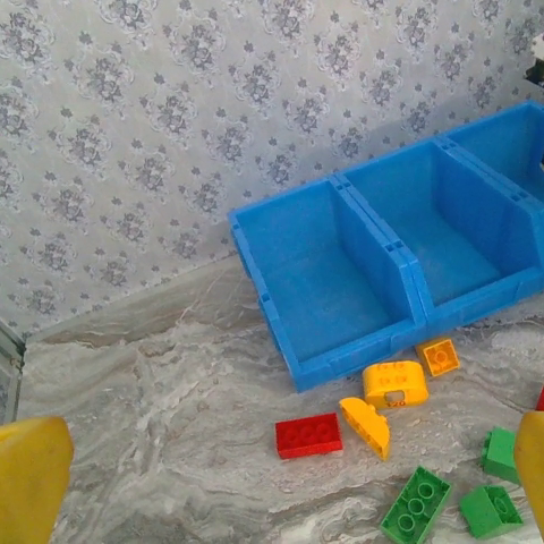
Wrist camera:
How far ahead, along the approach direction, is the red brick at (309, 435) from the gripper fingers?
10.3 inches
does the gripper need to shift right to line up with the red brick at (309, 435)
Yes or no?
yes
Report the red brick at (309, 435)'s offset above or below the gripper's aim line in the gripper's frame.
10.5 inches down
